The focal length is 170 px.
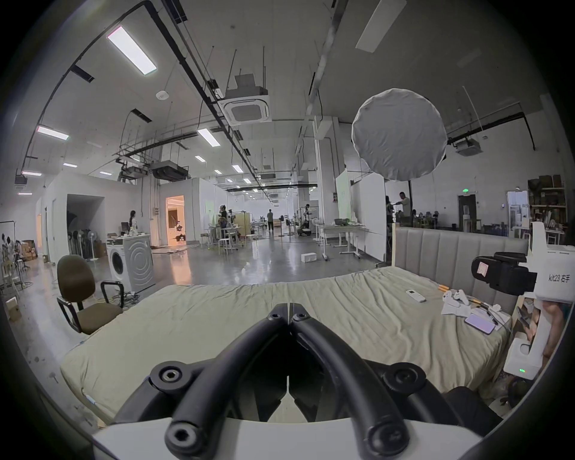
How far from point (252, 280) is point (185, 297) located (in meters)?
1.960

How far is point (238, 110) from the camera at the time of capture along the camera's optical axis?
2.884 metres

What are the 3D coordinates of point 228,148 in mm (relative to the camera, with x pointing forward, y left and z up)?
(6838, 2698, 3710)

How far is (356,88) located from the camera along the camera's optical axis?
4056mm

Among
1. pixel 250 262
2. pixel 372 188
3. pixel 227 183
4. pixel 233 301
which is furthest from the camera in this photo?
pixel 227 183

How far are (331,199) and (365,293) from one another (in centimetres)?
567.6

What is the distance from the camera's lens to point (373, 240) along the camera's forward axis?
3.264 meters

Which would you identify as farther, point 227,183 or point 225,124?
point 227,183

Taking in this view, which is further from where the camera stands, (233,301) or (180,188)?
(180,188)

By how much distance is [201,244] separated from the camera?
648.3 centimetres

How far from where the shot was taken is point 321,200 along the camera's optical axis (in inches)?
251.80

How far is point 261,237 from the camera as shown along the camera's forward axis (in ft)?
24.912

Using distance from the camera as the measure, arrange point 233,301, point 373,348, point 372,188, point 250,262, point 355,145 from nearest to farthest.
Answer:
point 373,348
point 233,301
point 355,145
point 372,188
point 250,262

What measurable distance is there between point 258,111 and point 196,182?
4980 mm

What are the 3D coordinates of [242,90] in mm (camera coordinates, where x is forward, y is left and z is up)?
(2557, 893, 2773)

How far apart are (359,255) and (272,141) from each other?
21.660 ft

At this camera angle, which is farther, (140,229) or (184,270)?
(140,229)

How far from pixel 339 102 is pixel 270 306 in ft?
22.435

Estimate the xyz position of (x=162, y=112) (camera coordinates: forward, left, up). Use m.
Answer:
(4.075, 4.539, 4.288)

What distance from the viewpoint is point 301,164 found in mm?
7997

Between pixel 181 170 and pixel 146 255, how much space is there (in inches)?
221.04

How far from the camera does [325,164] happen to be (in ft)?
20.527

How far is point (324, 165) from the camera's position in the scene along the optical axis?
20.537ft
